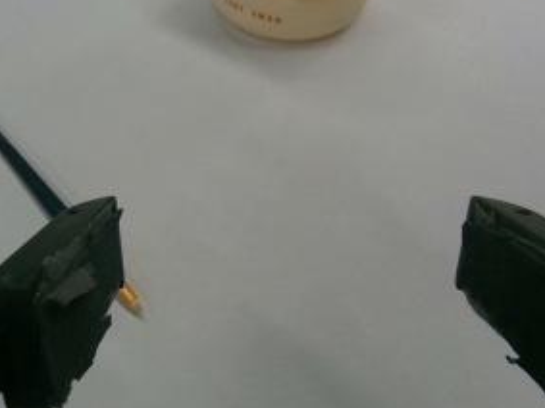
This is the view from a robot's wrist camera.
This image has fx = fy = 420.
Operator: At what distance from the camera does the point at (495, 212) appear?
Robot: roughly 8.7 centimeters
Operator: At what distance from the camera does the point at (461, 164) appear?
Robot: roughly 21.3 centimeters
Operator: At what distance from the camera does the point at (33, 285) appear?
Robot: roughly 6.2 centimeters
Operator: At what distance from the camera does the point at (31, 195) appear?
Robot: roughly 18.9 centimeters
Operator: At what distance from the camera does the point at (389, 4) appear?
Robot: roughly 28.6 centimeters
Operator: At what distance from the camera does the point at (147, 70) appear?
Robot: roughly 23.9 centimeters
